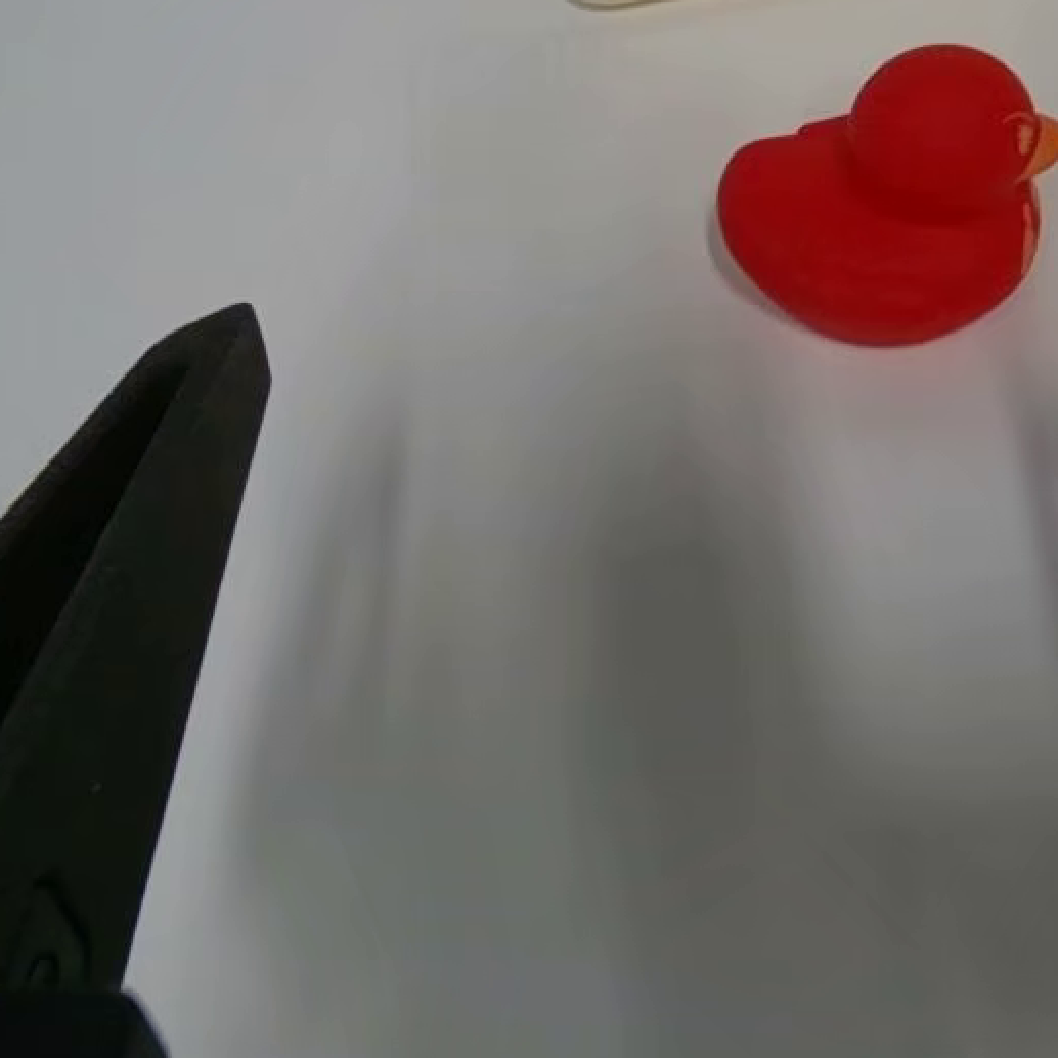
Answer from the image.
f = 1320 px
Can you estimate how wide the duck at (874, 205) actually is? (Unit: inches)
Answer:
2.1in
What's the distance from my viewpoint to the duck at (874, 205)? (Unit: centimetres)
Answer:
20.9cm
